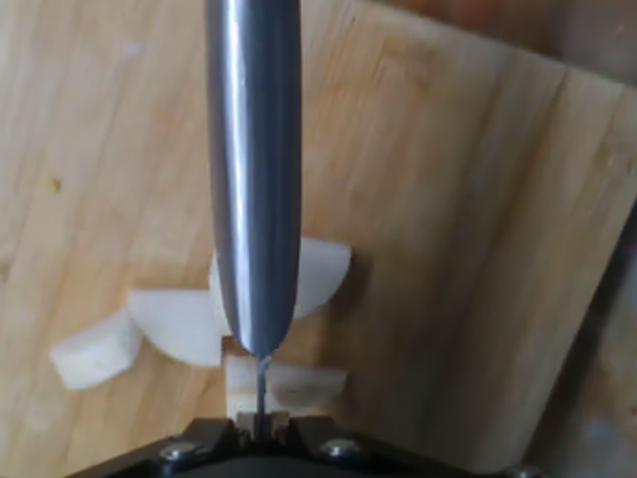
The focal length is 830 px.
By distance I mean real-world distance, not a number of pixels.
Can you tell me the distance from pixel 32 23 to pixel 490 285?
18.1 cm

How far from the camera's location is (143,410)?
1.001 ft

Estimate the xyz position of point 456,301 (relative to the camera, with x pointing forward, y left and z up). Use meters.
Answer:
(0.298, -0.049, -0.022)

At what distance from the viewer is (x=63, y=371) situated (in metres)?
0.29

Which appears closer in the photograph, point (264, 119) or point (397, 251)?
point (264, 119)

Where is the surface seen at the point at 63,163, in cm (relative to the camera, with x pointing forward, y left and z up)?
(28.6, 8.9, 2.6)

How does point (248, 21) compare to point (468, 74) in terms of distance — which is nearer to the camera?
point (248, 21)

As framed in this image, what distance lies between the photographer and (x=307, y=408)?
30.3cm

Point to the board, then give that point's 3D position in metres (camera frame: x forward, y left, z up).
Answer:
(50,117), at (0.282, 0.092, 0.042)

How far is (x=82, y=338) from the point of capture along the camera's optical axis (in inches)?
11.44

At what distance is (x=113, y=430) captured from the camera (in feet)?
1.00

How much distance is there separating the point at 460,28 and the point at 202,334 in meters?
0.14

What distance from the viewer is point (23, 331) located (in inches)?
11.78

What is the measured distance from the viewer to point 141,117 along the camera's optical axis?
28.3 centimetres

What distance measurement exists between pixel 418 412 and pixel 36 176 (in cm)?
16.0

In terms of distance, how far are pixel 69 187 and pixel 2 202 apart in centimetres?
2.4

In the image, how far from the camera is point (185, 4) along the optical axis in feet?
0.90
